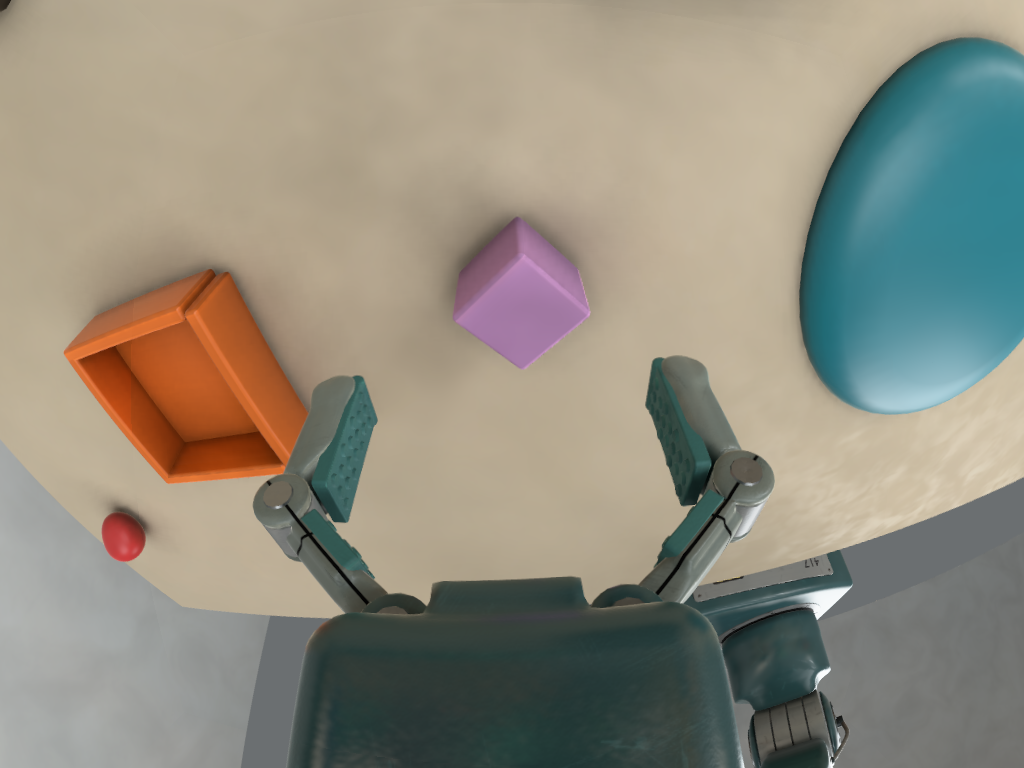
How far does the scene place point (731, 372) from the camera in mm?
235

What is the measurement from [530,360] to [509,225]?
0.05 metres

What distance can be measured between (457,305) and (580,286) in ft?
0.15

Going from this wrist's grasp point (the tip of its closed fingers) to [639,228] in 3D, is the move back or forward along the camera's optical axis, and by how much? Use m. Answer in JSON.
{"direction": "forward", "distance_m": 0.064}

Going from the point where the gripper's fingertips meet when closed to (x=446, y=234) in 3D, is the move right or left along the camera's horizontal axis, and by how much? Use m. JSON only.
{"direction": "left", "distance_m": 0.025}

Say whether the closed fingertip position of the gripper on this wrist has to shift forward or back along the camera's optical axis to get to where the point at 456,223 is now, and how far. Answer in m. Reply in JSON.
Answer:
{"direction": "forward", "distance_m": 0.062}

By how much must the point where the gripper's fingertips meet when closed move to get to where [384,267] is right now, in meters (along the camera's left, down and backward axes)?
(0.052, -0.049, -0.074)

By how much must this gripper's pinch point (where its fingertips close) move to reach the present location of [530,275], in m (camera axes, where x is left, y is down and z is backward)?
(-0.007, -0.037, -0.038)

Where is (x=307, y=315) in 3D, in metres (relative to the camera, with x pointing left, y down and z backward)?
(0.094, -0.031, -0.208)

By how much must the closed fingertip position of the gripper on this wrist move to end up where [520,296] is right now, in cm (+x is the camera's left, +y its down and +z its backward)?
(-0.4, -3.1, -4.4)

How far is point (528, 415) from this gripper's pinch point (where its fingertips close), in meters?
0.13

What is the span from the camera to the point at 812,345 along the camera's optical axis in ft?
0.70

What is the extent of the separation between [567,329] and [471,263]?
48mm

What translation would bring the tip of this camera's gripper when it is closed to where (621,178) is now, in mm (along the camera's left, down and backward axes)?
(-43, -79, -50)

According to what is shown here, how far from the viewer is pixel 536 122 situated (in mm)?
156

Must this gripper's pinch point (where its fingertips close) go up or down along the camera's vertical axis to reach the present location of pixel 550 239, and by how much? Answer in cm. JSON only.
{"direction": "up", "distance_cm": 5.9}

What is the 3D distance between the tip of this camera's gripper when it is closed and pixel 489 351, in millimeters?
106

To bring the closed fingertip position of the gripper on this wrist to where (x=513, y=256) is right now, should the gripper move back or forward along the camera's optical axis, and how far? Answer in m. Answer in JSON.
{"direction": "forward", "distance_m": 0.036}

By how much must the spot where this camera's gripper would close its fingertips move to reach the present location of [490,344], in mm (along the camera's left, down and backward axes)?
(7, -15, -57)

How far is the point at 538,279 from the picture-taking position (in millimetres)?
160
